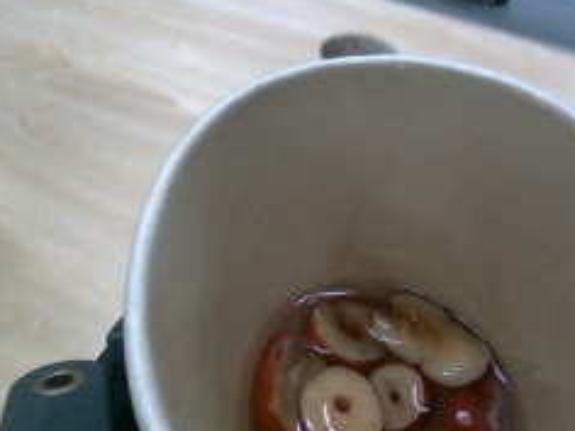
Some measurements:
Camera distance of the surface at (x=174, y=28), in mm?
I'd estimate 347 mm.
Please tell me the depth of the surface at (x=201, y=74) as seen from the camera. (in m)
Close to 0.31 m.
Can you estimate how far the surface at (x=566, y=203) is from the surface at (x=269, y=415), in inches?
Somewhere around 3 in.
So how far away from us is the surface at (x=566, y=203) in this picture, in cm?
Its depth is about 8 cm.
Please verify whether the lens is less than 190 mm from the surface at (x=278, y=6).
nope
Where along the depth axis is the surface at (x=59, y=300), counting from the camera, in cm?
Looks like 20 cm.
